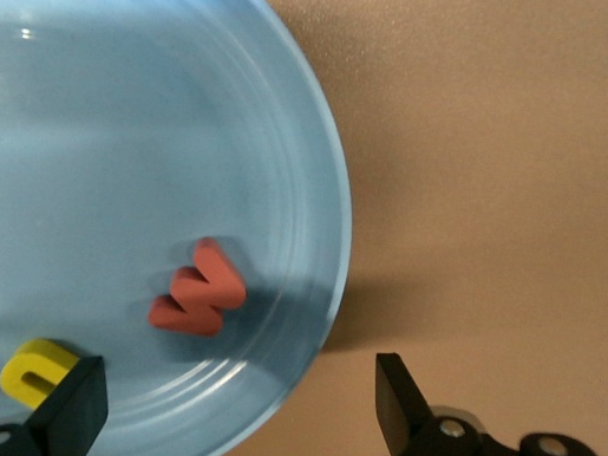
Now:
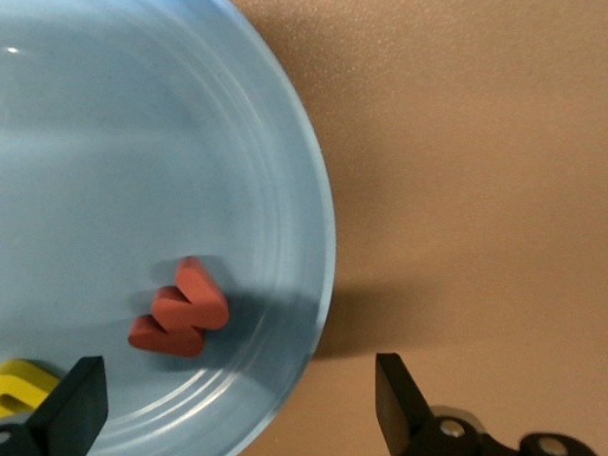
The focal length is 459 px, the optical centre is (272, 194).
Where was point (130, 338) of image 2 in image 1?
[149, 317]
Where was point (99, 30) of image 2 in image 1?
[118, 13]
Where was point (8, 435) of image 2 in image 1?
on the gripper
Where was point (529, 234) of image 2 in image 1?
[542, 214]
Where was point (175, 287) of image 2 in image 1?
[193, 267]
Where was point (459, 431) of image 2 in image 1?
on the gripper
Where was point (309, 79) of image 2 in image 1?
[324, 61]
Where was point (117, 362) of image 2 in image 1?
[136, 341]
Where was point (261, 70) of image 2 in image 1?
[278, 50]
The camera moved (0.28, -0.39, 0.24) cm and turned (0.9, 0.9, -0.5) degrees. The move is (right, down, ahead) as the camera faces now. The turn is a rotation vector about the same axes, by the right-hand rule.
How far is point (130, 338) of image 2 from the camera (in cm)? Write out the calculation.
Match in image 1: (149, 317)
Lens distortion: small
Without the rotation = (149, 317) rotated by (-0.9, -0.9, 0.5) degrees = (140, 324)
Disparity in y = 324 - 338 = -14 px
Pixels from centre = 324 - 194 = 130 px
Depth = (focal length × move down - pixels from centre × move ahead) / disparity = (459 × (-0.39) - 130 × 0.24) / (-14) = (-179.01 - 31.2) / (-14) = -210.21 / (-14) = 15.0 cm
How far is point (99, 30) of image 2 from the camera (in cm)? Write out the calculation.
Match in image 1: (118, 13)
Lens distortion: small
Without the rotation = (118, 13) rotated by (-0.9, -0.9, 0.5) degrees = (112, 19)
Disparity in x = 112 - 99 = 13 px
Pixels from centre = 112 - 272 = -160 px
Depth = (focal length × move right - pixels from centre × move ahead) / disparity = (459 × 0.28 - (-160) × 0.24) / 13 = (128.52 - (-38.4)) / 13 = 166.92 / 13 = 12.8 cm
